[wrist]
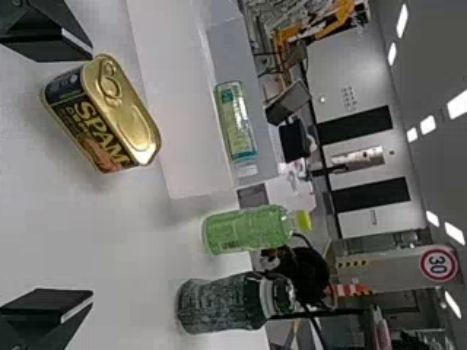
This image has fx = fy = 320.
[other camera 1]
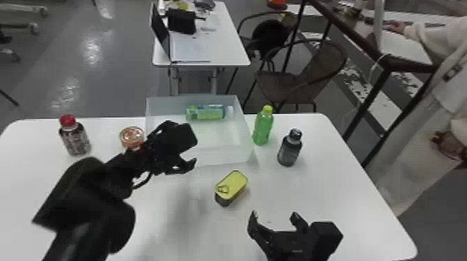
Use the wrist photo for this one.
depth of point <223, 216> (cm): 47
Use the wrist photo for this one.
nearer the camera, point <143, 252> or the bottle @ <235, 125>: point <143, 252>
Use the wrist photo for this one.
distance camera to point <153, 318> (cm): 34
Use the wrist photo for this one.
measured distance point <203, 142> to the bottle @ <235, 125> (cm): 22
